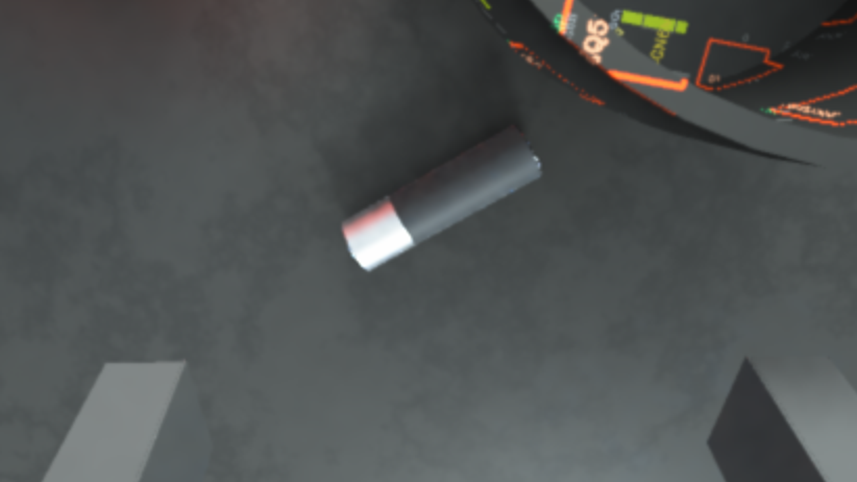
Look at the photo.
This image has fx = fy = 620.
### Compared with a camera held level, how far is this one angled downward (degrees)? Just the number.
79

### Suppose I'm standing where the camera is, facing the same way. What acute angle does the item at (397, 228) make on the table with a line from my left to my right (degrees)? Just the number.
29

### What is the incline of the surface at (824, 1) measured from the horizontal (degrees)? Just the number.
1

